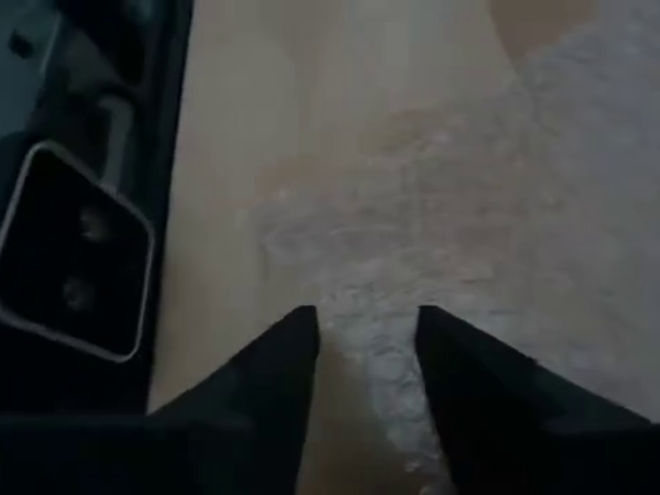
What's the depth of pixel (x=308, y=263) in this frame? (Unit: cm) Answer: 10.6 centimetres
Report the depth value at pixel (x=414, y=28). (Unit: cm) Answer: 12.4 centimetres
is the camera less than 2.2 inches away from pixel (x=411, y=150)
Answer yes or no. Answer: No
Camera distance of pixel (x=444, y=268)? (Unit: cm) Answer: 9.8 centimetres
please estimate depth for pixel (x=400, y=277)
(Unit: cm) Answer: 10.0 centimetres
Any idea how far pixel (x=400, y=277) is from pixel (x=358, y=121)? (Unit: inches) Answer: 1.8 inches
